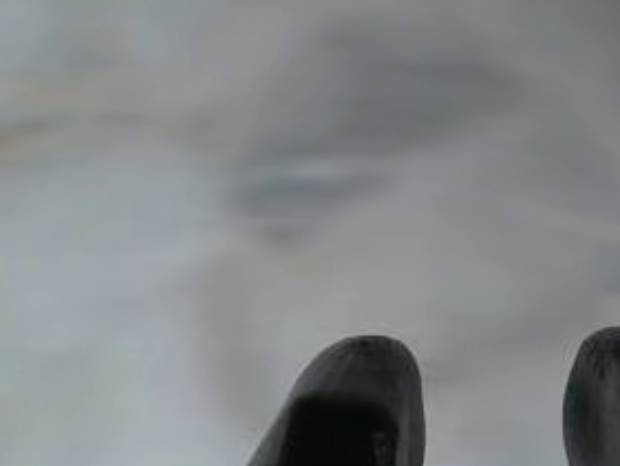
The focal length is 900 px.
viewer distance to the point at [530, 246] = 77cm
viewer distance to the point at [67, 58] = 94cm
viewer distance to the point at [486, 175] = 79cm
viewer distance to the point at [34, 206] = 91cm
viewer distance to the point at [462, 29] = 82cm
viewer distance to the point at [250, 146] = 85cm
